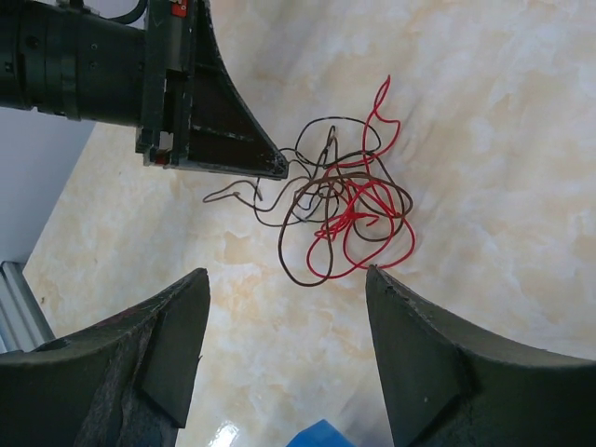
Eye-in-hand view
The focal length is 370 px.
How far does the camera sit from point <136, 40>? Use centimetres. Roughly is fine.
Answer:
Maybe 19 centimetres.
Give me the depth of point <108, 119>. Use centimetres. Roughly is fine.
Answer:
Its depth is about 21 centimetres.
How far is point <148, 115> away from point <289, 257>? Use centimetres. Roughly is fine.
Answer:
15 centimetres
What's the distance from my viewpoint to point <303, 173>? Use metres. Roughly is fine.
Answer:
0.31 metres, roughly.
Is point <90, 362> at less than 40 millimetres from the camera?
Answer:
nope
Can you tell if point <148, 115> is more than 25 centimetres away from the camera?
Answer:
nope
